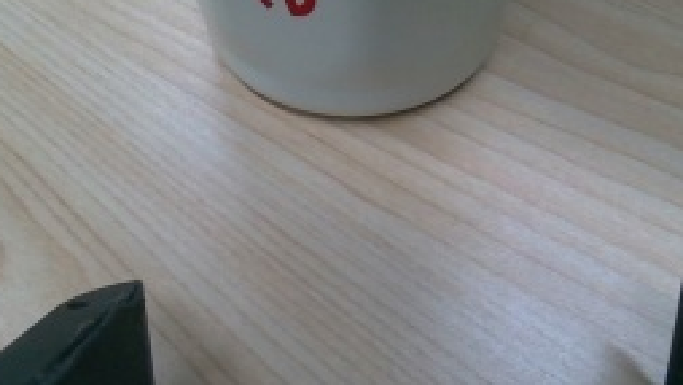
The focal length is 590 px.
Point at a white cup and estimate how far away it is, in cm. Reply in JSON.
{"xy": [356, 20], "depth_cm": 9.9}
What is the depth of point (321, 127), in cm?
12.2
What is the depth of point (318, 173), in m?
0.12
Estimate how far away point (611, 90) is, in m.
0.13
